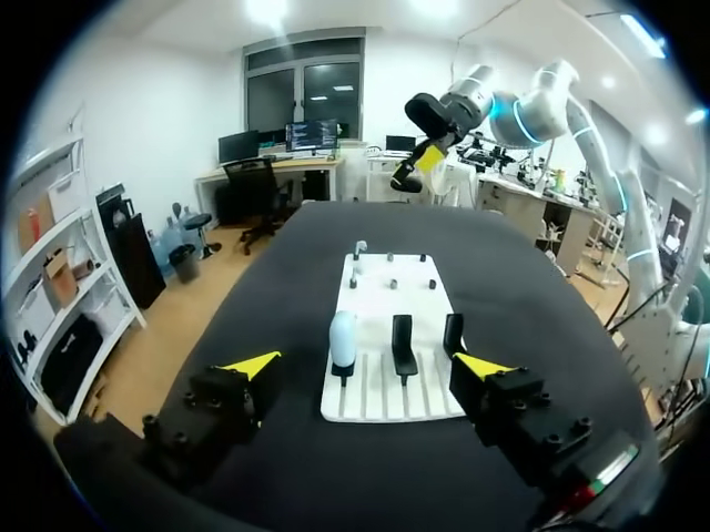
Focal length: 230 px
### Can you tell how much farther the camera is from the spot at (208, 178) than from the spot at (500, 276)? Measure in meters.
1.43

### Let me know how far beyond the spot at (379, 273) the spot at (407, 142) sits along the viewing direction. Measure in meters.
1.75

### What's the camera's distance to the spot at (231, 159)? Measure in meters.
2.07

